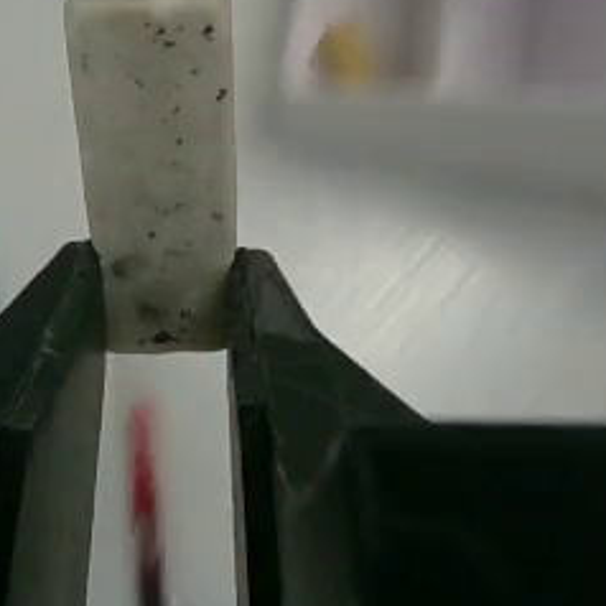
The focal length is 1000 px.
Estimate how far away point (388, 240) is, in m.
0.382
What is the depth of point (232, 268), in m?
0.137
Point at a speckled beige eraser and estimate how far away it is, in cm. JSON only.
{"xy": [148, 31], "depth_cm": 12.0}
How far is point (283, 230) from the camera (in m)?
0.384
